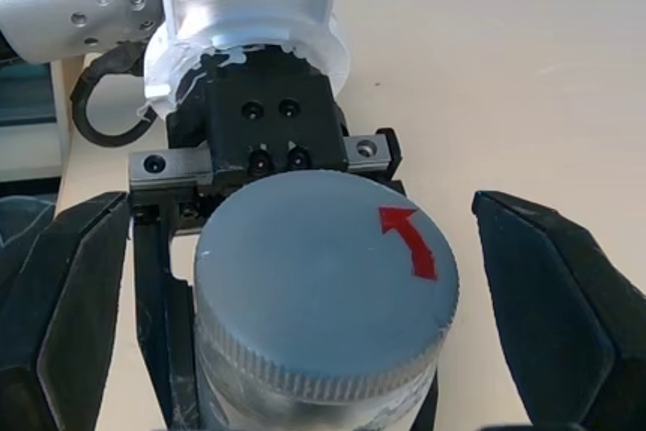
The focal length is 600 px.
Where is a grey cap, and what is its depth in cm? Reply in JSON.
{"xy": [326, 277], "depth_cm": 10.8}
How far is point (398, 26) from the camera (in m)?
0.526
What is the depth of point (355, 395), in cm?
9.6
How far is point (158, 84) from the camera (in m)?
0.177
